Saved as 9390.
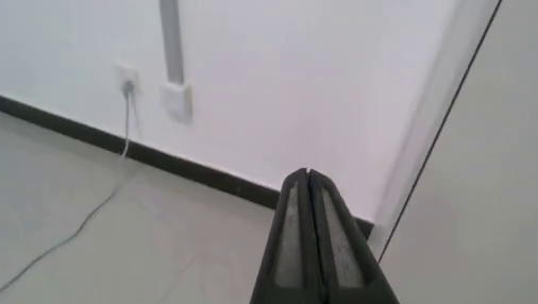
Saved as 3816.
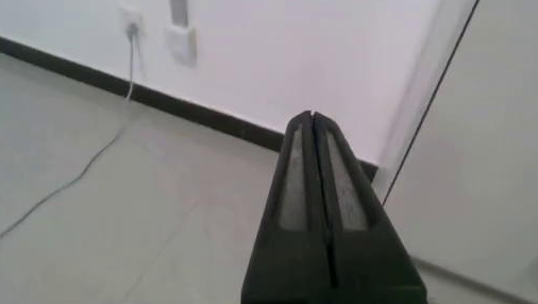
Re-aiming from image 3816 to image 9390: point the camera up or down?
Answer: Up
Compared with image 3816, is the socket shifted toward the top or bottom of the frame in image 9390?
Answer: Bottom
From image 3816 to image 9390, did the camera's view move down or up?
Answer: Up
